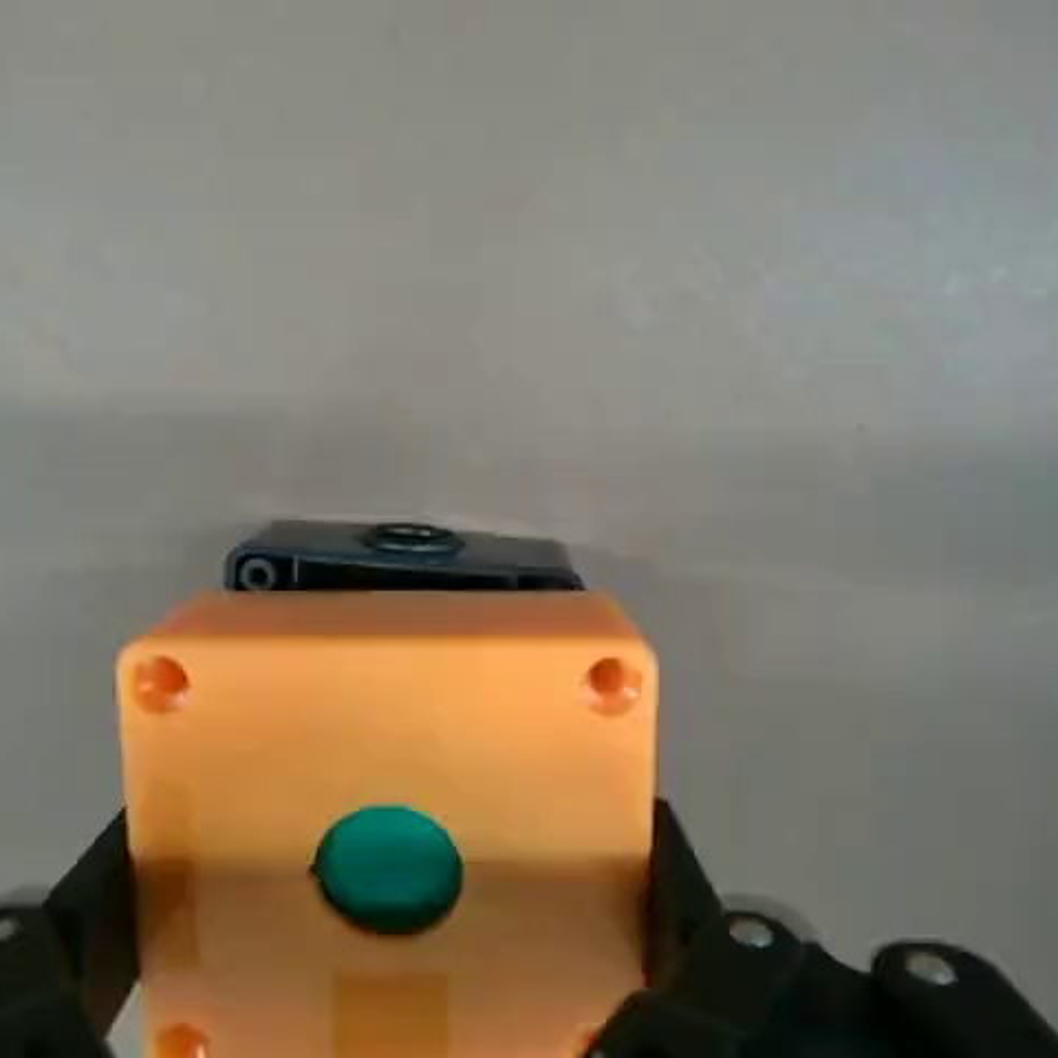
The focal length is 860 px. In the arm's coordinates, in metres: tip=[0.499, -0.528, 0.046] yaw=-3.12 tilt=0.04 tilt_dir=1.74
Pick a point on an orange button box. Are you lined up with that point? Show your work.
Orange button box: at (386, 818)
Spot straight below the gripper: (406, 818)
Gap right in the image ≈ -0.001 m
Gap up in the image ≈ 0.015 m
Image right, in the arm's axes = (cos(yaw), sin(yaw)) = (cos(-3.12), sin(-3.12)) = (-1.000, -0.022)
Image up, in the arm's axes = (-sin(yaw), cos(yaw)) = (0.022, -1.000)
Move = gap right × image right + gap up × image up = -0.001 × (-1.000, -0.022) + 0.015 × (0.022, -1.000) = (0.001, -0.015) m
Goal = tip + move = (0.499, -0.528) + (0.001, -0.015) = (0.500, -0.543) m
Distance to move = √(0.001² + (-0.015)²) = 0.015 m
Lined up (within 0.02 m)? 0.015 < 0.02, so yes
